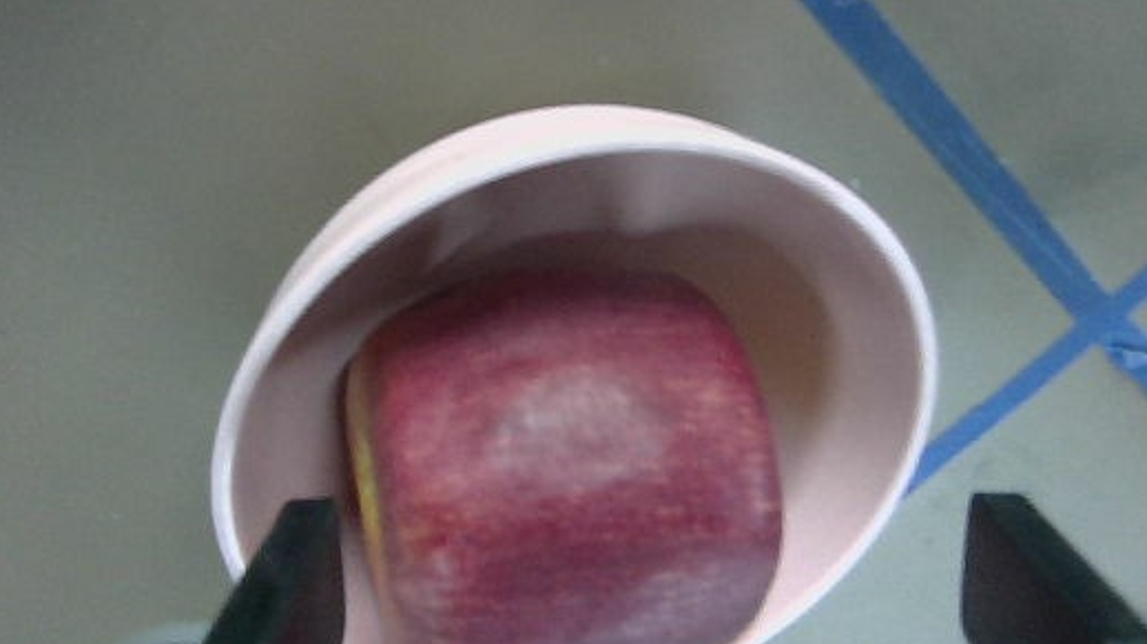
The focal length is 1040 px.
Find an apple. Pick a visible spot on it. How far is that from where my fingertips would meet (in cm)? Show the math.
Where the fingertips would meet: at (648, 528), depth ~ 15.9 cm
Apple: at (563, 456), depth ~ 16.0 cm
Forward = object depth - fingertip depth = 16.0 - 15.9 = 0.1 cm
Right of the fingertips ~ -1.3 cm
Down from the fingertips ~ -1.1 cm
Total distance = sqrt(forward**2 + right**2 + down**2) = sqrt(0.1**2 + (-1.3)**2 + (-1.1)**2) = 1.7 cm
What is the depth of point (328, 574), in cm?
13.8
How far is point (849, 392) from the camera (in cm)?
19.7
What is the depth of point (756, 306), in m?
0.205
